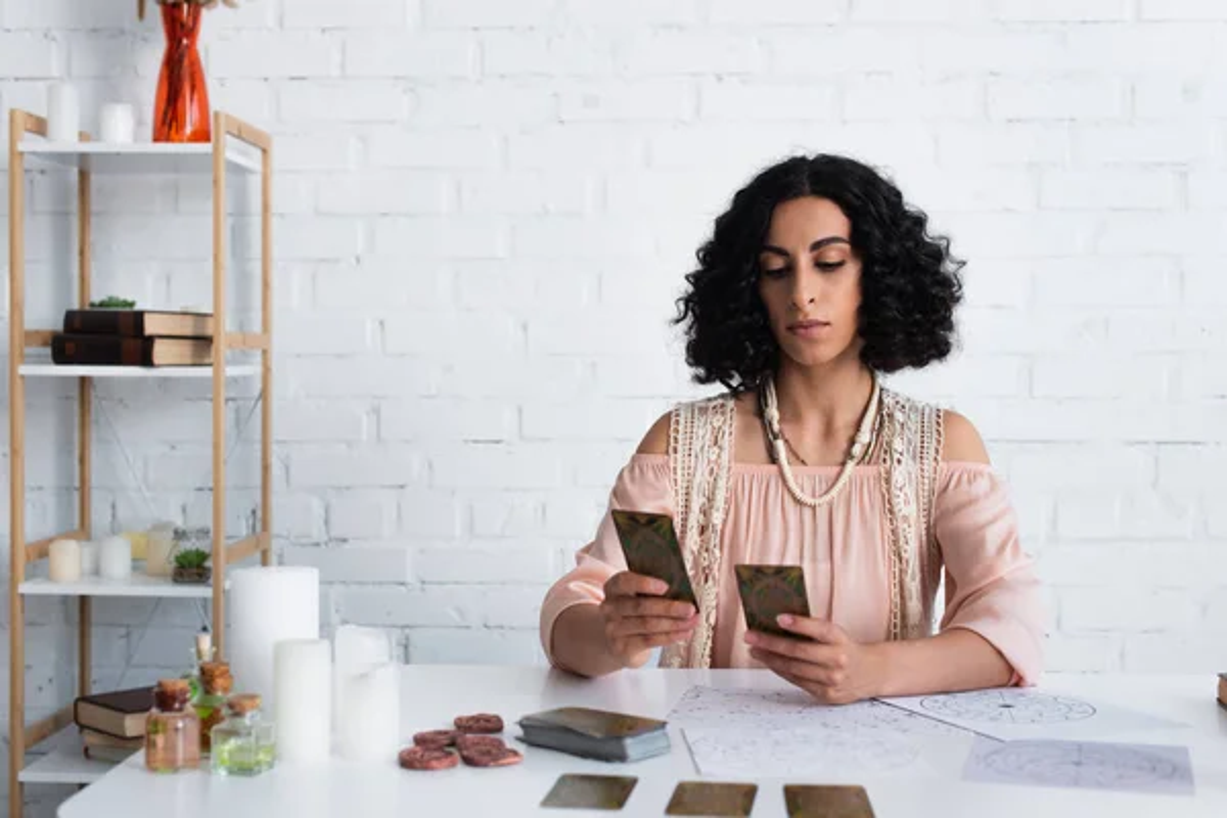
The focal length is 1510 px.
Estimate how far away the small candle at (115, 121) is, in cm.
291.0
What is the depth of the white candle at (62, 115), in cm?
288.7
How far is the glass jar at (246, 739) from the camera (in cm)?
147.4
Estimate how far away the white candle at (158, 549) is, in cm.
292.8
